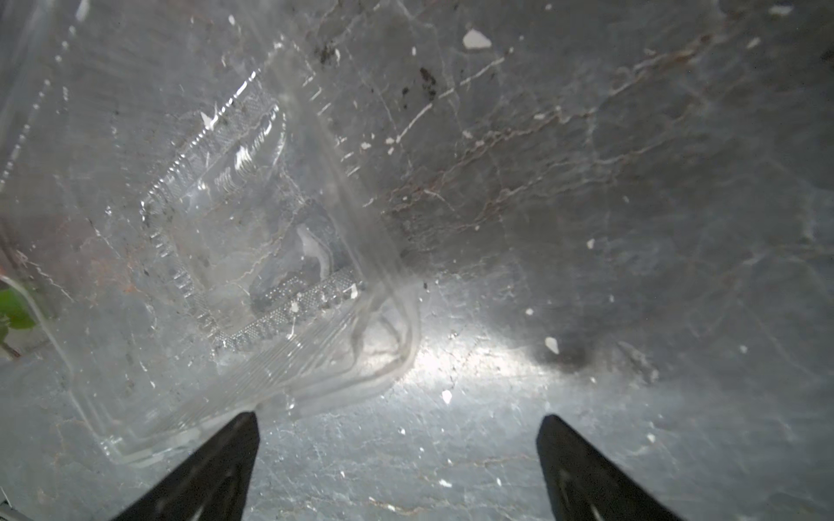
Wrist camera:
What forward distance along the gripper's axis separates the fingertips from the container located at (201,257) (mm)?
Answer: 85 mm
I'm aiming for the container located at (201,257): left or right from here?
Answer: left
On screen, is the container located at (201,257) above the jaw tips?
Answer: yes
